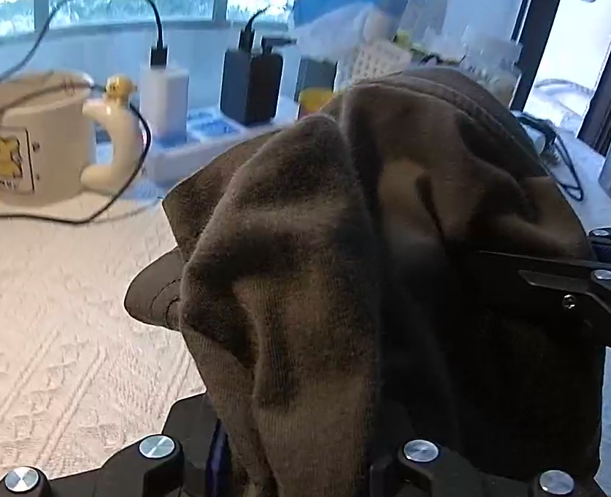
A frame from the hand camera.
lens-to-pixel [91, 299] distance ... 245 mm
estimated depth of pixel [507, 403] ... 132 mm
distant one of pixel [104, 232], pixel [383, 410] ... pixel [104, 232]
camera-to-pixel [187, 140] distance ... 363 mm
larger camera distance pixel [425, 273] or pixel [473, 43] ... pixel [473, 43]
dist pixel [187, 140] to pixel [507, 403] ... 317 mm
